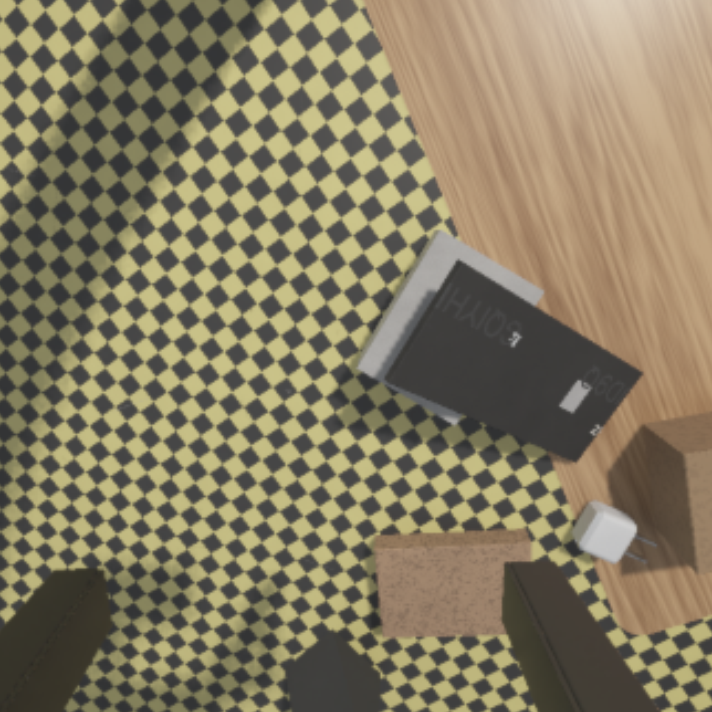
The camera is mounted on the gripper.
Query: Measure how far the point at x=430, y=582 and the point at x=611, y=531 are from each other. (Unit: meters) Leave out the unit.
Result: 0.116
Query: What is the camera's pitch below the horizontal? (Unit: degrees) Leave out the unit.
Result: 78
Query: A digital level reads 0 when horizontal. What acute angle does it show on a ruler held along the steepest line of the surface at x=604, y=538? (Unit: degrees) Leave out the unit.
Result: 1
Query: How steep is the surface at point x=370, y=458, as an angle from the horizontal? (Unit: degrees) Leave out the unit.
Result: 0
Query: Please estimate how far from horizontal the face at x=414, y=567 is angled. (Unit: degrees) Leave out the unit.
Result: 0
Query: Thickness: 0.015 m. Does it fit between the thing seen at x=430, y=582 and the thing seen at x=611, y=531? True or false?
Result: true
